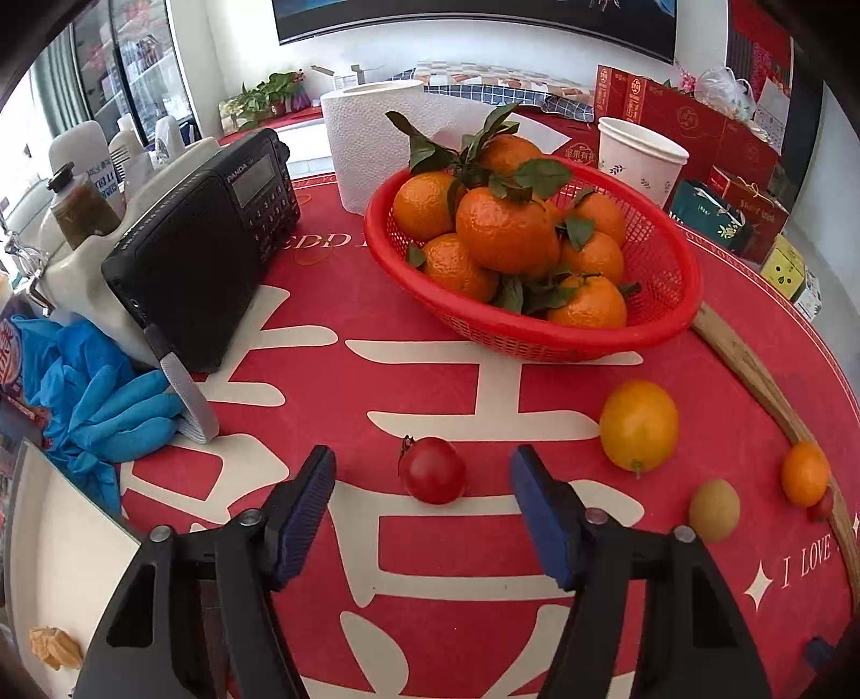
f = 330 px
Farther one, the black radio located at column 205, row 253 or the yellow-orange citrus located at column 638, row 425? The black radio sits farther back.
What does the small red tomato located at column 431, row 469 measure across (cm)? Probably around 2.3 cm.
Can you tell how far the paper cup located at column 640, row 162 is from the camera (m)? About 0.147 m from the camera.
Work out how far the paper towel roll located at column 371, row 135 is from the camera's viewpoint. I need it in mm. That's 175 mm.
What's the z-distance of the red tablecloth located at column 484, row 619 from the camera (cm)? Roughly 8.9 cm.
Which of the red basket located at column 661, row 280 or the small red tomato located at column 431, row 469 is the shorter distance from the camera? The small red tomato, it seems.
